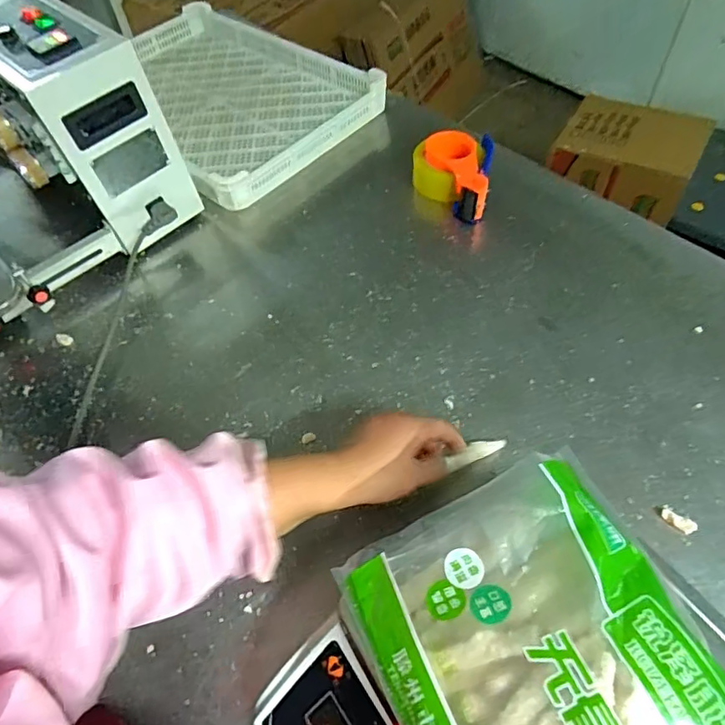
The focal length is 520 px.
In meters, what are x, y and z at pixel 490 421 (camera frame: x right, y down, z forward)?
(0.150, 0.069, 0.609)

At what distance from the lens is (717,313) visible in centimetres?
67.2

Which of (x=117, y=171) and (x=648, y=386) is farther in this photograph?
(x=117, y=171)

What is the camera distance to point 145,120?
0.70m

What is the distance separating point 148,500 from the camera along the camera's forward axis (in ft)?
1.15

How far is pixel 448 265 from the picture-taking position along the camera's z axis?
754 mm

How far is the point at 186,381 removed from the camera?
0.67 metres

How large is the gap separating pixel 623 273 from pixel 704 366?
0.550 feet

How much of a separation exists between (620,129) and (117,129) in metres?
1.44

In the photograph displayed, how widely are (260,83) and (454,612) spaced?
106.8 cm

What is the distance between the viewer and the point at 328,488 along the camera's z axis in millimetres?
447

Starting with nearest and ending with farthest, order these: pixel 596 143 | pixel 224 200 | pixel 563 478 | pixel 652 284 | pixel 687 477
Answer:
pixel 563 478, pixel 687 477, pixel 652 284, pixel 224 200, pixel 596 143

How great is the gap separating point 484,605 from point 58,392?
0.60 m

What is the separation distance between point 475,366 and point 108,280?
22.05 inches

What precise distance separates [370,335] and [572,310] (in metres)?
0.27

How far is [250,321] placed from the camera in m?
0.71

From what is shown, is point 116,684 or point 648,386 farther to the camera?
point 648,386

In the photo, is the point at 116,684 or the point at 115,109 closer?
the point at 116,684

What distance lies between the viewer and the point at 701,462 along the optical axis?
565 millimetres

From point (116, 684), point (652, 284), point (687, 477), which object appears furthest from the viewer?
point (652, 284)

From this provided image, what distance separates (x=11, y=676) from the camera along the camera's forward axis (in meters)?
0.24

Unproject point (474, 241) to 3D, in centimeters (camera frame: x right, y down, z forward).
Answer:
(16.7, -18.1, 78.1)

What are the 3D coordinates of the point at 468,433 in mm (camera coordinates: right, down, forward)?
(122, 82, 600)
